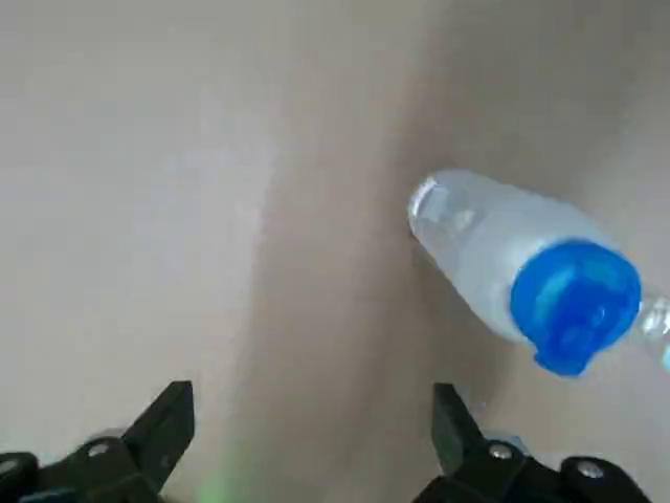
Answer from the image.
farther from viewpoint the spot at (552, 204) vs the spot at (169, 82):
spot at (169, 82)
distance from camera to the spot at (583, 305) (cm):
19.2
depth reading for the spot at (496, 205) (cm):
27.7
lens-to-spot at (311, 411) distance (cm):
53.4
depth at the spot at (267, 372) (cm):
51.3
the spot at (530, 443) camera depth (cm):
54.8
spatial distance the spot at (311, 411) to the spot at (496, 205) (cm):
37.8
